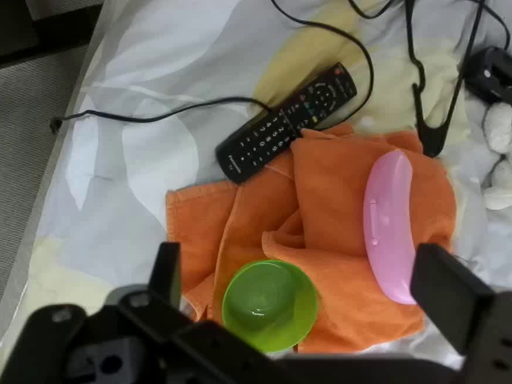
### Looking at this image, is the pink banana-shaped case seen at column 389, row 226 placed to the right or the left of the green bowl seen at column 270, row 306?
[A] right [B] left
[A]

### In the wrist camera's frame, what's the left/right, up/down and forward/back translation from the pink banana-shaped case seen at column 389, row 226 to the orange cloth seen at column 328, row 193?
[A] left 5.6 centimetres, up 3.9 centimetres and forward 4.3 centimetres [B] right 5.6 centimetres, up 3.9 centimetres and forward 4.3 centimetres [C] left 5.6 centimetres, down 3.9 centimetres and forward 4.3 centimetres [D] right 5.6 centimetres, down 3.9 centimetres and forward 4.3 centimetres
[A]

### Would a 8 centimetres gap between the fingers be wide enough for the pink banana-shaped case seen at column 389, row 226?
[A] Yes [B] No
[A]

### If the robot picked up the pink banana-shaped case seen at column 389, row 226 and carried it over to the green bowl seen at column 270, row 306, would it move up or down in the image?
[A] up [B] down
[B]

